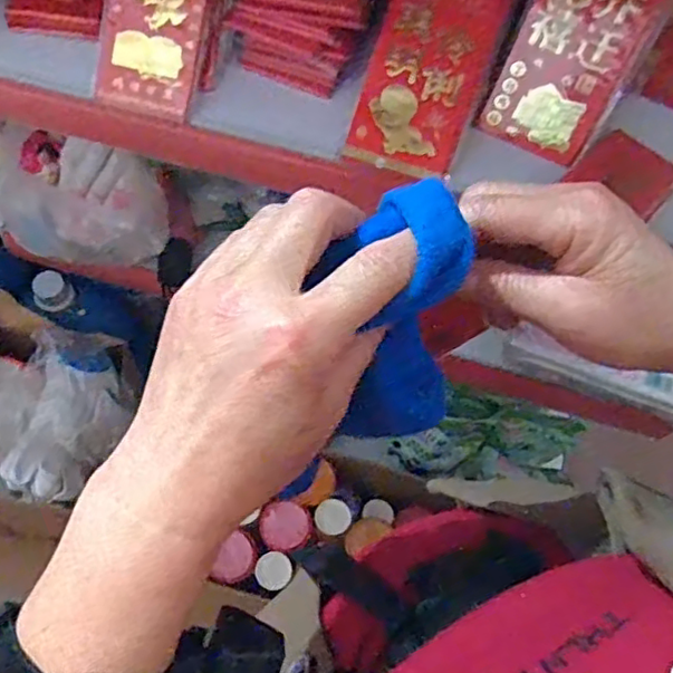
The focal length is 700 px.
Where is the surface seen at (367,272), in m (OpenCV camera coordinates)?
(0.010, -0.022, 0.246)

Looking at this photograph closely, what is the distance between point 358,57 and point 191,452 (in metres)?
0.45

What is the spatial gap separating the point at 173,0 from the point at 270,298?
44.7cm

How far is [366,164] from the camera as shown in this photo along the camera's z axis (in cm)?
60.0

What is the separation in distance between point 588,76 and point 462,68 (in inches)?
3.97

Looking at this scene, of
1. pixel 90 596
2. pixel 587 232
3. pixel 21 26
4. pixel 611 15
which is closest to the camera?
pixel 90 596

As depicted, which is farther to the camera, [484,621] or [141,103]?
[141,103]

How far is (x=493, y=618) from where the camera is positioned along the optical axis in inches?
12.23

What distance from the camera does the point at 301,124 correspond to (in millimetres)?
607

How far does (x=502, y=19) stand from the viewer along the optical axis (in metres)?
0.59

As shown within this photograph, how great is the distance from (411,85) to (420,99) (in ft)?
0.05

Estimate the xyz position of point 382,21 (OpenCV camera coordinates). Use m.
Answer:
(0.036, -0.259, 0.589)

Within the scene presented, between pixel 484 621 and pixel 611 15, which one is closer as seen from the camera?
pixel 484 621

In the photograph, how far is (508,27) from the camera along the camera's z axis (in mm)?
590

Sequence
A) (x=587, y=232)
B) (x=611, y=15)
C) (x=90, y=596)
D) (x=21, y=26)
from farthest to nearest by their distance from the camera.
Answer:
1. (x=21, y=26)
2. (x=611, y=15)
3. (x=587, y=232)
4. (x=90, y=596)

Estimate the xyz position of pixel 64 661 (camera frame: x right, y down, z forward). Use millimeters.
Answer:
(-96, 115, 240)

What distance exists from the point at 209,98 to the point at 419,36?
0.18 m

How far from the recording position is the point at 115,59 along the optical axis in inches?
23.58

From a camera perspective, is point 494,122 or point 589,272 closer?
point 589,272

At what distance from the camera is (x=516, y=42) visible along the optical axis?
0.59 meters

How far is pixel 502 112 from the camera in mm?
611

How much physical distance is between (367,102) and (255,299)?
40.3 centimetres

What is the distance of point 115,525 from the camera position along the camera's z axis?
0.25m
